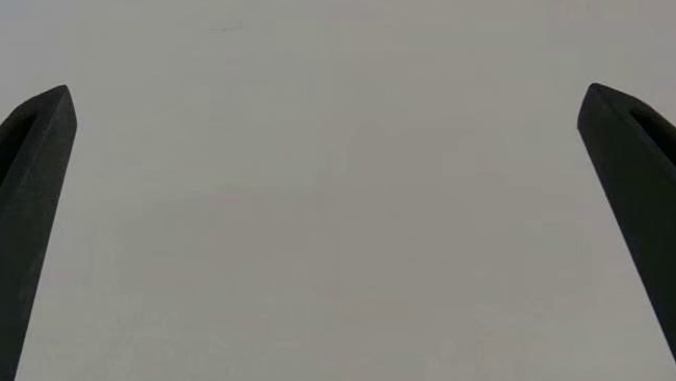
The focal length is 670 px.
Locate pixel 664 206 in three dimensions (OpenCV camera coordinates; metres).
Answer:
(0.047, 0.002, 0.101)

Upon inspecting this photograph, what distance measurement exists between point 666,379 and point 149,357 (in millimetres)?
146

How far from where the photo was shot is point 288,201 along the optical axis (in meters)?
0.24

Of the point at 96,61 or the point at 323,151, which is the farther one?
the point at 96,61

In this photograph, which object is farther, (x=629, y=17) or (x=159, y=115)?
(x=629, y=17)

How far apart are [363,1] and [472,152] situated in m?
0.12

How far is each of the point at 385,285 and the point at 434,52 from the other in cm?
13.1

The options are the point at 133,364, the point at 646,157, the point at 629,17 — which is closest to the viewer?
the point at 646,157

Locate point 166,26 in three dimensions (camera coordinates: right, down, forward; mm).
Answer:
(-86, -82, 324)

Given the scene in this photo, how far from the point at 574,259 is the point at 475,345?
48mm

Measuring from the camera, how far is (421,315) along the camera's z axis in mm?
210

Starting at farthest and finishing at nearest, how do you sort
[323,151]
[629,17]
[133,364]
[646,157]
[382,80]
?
[629,17]
[382,80]
[323,151]
[133,364]
[646,157]

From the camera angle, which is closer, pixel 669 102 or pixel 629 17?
pixel 669 102

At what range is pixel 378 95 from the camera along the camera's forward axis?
285 mm

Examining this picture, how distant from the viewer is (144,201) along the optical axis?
24.2 centimetres

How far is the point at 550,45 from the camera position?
0.31 metres

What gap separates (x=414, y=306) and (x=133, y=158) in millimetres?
123

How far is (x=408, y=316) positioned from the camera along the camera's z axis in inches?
8.25

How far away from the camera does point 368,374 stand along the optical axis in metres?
0.20

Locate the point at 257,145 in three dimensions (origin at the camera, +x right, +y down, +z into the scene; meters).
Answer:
(-0.032, -0.018, 0.263)

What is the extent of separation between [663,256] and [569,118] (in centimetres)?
18.2

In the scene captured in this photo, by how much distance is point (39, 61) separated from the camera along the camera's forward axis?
0.30m

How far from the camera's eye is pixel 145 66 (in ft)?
0.99
